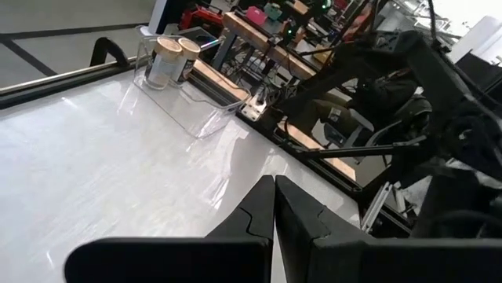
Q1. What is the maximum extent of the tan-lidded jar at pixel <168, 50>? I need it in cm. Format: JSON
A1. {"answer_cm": 12.6}

